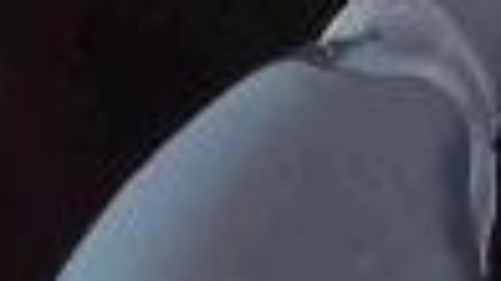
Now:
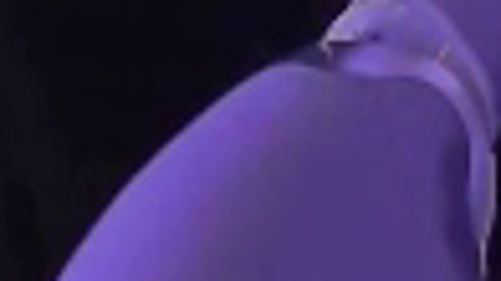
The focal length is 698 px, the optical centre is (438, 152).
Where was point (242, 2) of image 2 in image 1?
[261, 42]
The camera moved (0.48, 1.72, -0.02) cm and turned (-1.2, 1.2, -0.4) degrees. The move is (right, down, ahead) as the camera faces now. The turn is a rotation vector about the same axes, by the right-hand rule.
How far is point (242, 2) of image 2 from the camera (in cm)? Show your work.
Match in image 1: (261, 42)
Lens distortion: too large to triangulate
Estimated depth ≈ 66.2 cm
